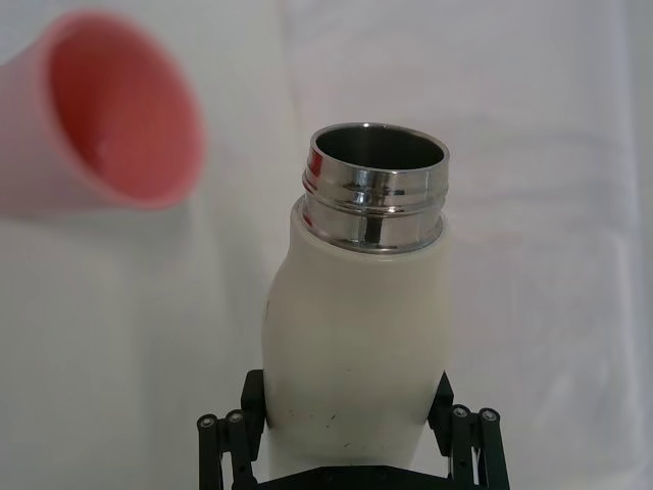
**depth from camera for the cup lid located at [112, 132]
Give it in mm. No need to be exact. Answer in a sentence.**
The camera is separated from the cup lid located at [112, 132] by 179 mm.

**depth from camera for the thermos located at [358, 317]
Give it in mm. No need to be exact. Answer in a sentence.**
The camera is separated from the thermos located at [358, 317] by 117 mm.

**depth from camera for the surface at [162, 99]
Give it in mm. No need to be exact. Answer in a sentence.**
The camera is separated from the surface at [162, 99] by 166 mm.

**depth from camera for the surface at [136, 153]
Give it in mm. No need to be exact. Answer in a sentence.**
The camera is separated from the surface at [136, 153] by 176 mm.

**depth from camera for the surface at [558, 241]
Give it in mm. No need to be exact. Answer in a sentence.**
The camera is separated from the surface at [558, 241] by 348 mm.

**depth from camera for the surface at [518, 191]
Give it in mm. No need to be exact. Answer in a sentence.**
The camera is separated from the surface at [518, 191] by 356 mm.

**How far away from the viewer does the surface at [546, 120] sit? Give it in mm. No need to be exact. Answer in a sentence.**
From where the picture was taken, the surface at [546, 120] is about 339 mm away.

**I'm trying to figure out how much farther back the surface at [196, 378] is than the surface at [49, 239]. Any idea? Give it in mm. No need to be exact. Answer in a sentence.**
The surface at [196, 378] is farther from the camera than the surface at [49, 239] by 77 mm.

